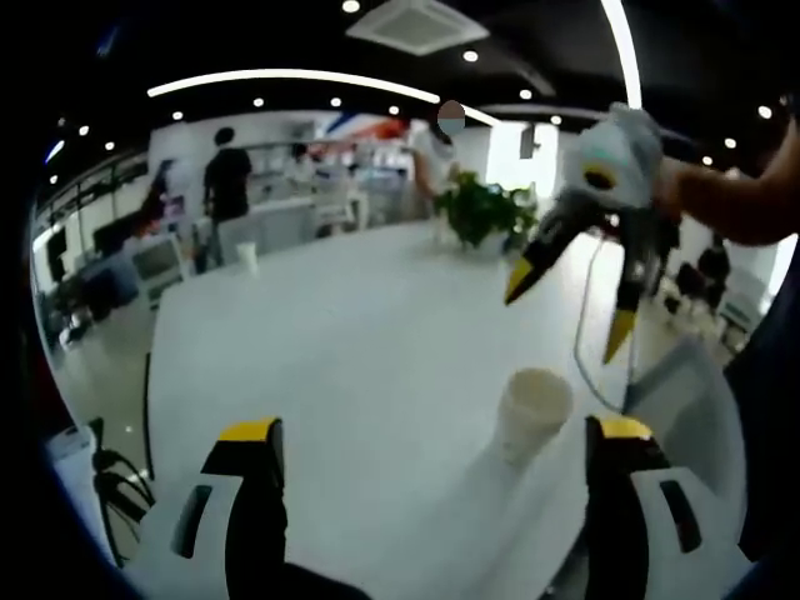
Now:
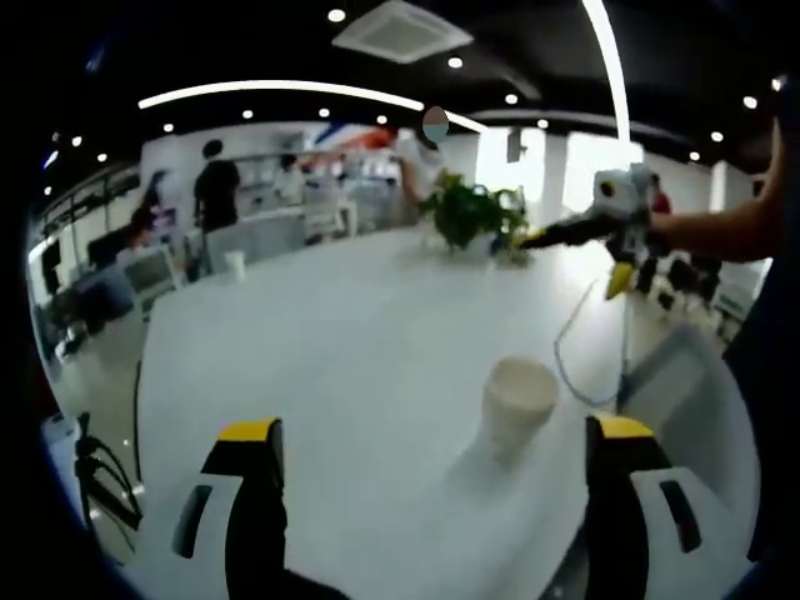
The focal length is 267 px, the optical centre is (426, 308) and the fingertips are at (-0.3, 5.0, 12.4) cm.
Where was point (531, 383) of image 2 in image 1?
[547, 395]
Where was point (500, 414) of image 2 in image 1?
[514, 423]
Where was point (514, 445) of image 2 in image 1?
[525, 452]
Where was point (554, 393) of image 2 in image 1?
[568, 406]
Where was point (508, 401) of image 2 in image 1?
[522, 412]
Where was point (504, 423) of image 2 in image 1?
[517, 432]
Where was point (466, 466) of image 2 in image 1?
[477, 470]
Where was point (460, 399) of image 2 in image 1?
[473, 402]
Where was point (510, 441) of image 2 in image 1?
[522, 449]
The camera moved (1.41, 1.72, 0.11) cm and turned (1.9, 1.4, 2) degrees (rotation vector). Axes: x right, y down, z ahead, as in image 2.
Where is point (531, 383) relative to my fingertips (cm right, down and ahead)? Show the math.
In image 1: (547, 395)
Lens distortion: too large to triangulate
Depth ≈ 23.0 cm
Right of the camera ≈ 9.9 cm
Down from the camera ≈ 7.0 cm
Offset = (right, down, depth) - fingertips = (9.9, 7.0, 23.0) - (-0.3, 5.0, 12.4) = (10.2, 2.0, 10.6) cm
Between the fingers? no
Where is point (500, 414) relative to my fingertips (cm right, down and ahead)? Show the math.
In image 1: (514, 423)
Lens distortion: too large to triangulate
Depth ≈ 21.5 cm
Right of the camera ≈ 6.5 cm
Down from the camera ≈ 9.3 cm
Offset = (right, down, depth) - fingertips = (6.5, 9.3, 21.5) - (-0.3, 5.0, 12.4) = (6.8, 4.3, 9.1) cm
Between the fingers? no
